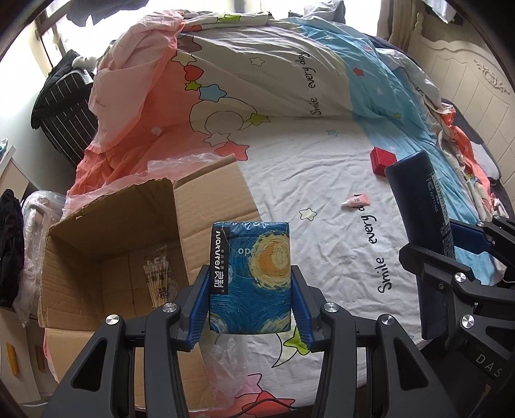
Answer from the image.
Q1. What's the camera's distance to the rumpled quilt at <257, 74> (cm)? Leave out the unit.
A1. 39.3

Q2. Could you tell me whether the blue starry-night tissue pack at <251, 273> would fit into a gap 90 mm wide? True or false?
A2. True.

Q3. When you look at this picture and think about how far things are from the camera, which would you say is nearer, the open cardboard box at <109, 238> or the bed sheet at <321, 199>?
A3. open cardboard box

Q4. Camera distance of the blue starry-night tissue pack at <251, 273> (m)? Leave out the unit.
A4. 0.101

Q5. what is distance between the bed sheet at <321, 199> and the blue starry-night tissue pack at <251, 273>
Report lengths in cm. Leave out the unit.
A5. 32.1

